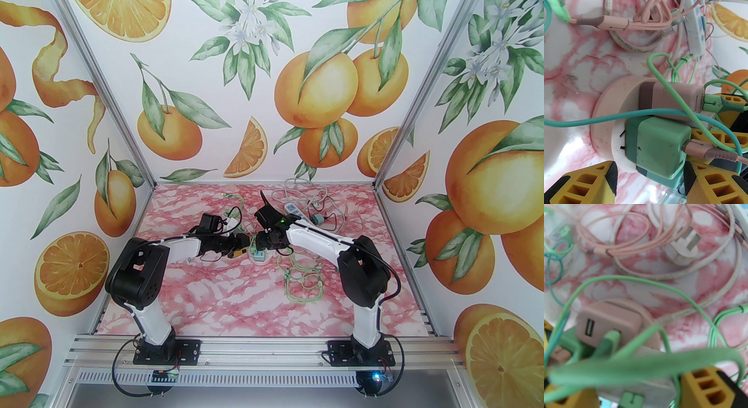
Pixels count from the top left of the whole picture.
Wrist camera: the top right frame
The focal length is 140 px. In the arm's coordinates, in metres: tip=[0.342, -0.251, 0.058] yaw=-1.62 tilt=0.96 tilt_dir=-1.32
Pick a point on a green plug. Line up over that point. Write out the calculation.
Green plug: at (656, 149)
Spot straight below the gripper: (616, 150)
Gap right in the image ≈ 0.006 m
Gap up in the image ≈ 0.010 m
Image right, in the arm's axes = (cos(yaw), sin(yaw)) = (cos(-1.62), sin(-1.62)) = (-0.049, -0.999)
Image up, in the arm's axes = (-sin(yaw), cos(yaw)) = (0.999, -0.049)
Move = gap right × image right + gap up × image up = 0.006 × (-0.049, -0.999) + 0.010 × (0.999, -0.049) = (0.010, -0.006) m
Goal = tip + move = (0.342, -0.251) + (0.010, -0.006) = (0.352, -0.257) m
Distance to move = √(0.010² + (-0.006)²) = 0.012 m
Already lined up (within 0.02 m)? 0.012 < 0.02, so yes
